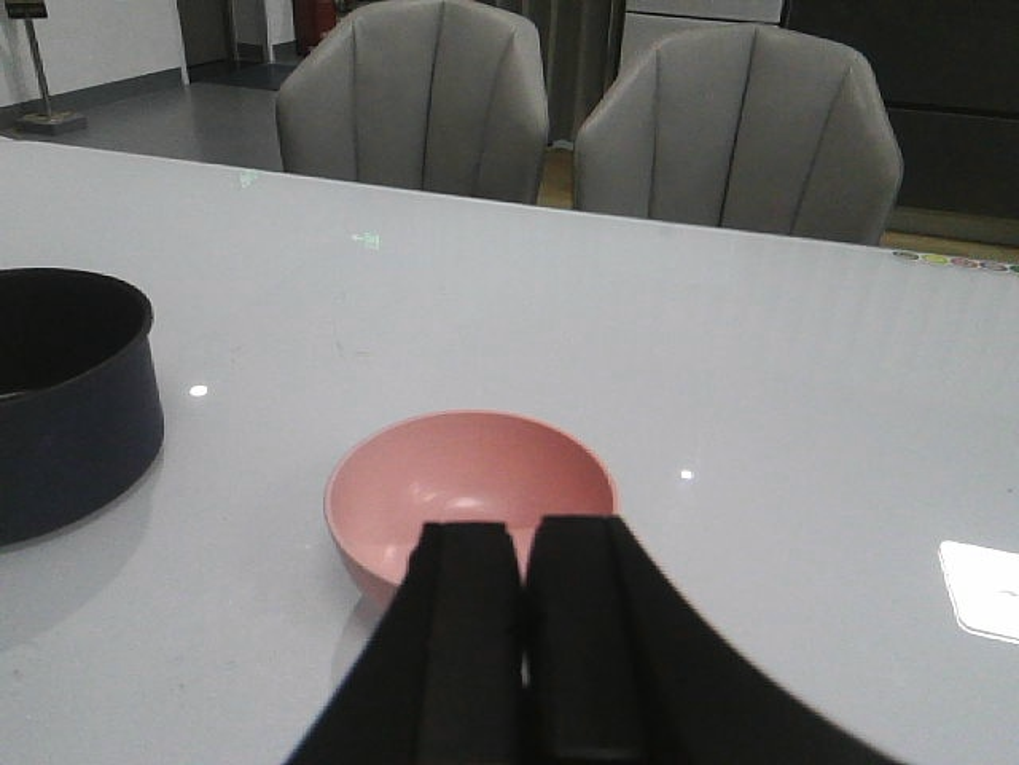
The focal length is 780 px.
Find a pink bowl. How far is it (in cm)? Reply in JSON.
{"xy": [448, 466], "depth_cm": 41.1}
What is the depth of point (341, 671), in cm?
34.0
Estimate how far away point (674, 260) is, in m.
0.78
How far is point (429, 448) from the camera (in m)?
0.41
